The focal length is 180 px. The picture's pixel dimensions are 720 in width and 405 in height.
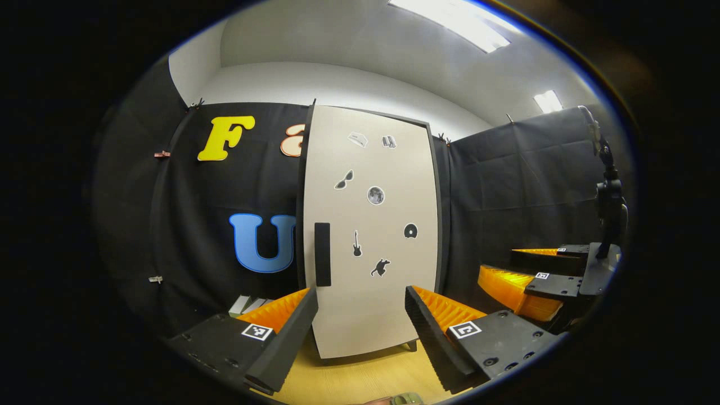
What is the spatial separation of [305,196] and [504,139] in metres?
1.334

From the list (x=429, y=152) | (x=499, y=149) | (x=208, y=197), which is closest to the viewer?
(x=429, y=152)

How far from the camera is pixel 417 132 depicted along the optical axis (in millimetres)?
524

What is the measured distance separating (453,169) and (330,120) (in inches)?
52.07

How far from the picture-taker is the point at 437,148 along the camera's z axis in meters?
1.389

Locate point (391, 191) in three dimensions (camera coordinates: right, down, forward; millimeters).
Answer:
(89, -42, 461)

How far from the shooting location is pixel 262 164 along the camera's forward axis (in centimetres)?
78.4

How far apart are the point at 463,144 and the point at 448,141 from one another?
20.2 centimetres

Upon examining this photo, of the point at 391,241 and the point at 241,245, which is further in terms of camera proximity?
the point at 241,245

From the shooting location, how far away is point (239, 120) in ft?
2.456

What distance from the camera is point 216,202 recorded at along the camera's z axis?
67.2 centimetres

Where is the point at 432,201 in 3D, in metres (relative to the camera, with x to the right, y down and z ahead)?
(0.220, -0.013, 0.493)

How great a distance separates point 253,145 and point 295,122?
281 mm

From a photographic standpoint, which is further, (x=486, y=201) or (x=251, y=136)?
(x=486, y=201)

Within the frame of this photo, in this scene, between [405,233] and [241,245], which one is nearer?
[405,233]

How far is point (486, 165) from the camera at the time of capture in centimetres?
106.1

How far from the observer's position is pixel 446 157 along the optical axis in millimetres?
1399

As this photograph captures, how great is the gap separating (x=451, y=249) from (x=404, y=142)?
3.686 ft

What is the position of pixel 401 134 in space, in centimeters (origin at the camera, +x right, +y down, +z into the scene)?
(13.7, -25.1, 50.5)

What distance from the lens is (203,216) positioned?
63.3 cm

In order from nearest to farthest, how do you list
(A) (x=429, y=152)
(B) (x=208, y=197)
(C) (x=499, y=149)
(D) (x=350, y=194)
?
(D) (x=350, y=194) < (A) (x=429, y=152) < (B) (x=208, y=197) < (C) (x=499, y=149)

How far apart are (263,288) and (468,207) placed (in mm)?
1453

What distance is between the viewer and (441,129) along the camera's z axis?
145.4cm
